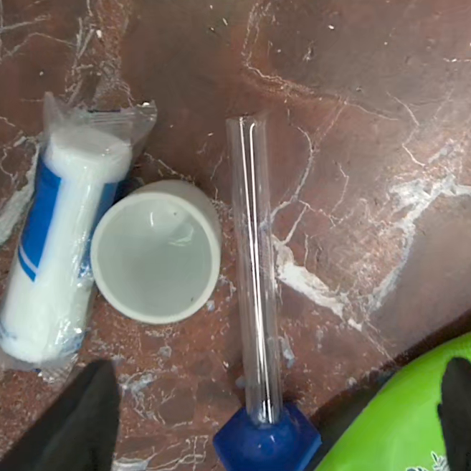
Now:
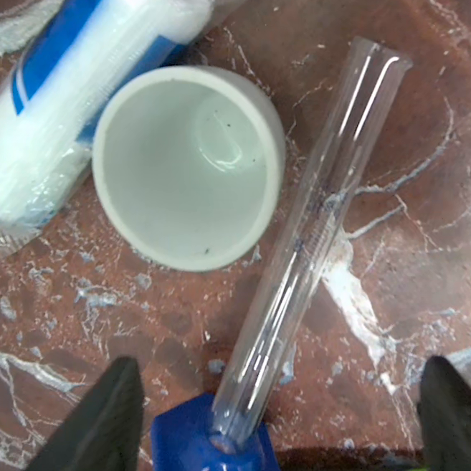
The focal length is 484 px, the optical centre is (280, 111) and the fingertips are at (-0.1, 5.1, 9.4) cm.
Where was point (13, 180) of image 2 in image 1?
[46, 326]
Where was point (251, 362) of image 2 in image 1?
[261, 364]
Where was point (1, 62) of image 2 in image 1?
out of view
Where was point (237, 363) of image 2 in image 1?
[251, 370]
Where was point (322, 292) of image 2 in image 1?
[285, 288]
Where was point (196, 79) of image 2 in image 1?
[140, 199]
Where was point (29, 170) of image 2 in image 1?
[55, 314]
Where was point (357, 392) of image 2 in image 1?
[339, 342]
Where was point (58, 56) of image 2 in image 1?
[46, 229]
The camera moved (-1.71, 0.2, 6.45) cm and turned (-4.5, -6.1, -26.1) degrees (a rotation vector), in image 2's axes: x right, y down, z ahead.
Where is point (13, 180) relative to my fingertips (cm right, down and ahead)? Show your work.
Same point in image 1: (46, 326)
Lens distortion: small, but non-square pixels can throw off triangulation
Depth by eye ~ 13.1 cm
Right of the camera ~ -7.2 cm
Down from the camera ~ 1.7 cm
Offset = (right, down, depth) - fingertips = (-7.2, 1.7, 13.1) - (-0.1, 5.1, 9.4) = (-7.1, -3.4, 3.7) cm
Would the fingertips close on that exact spot? no
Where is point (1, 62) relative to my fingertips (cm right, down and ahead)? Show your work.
Same point in image 1: out of view, so can't triangulate
Depth by eye ~ 16.0 cm
Right of the camera = (x - centre x) * depth / focal length = (1 - 280) * 16.0 / 484 = -9.2 cm
Down from the camera = (y - centre y) * depth / focal length = (62 - 111) * 16.0 / 484 = -1.6 cm
Offset = (right, down, depth) - fingertips = (-9.2, -1.6, 16.0) - (-0.1, 5.1, 9.4) = (-9.1, -6.7, 6.6) cm
Would the fingertips close on that exact spot? no
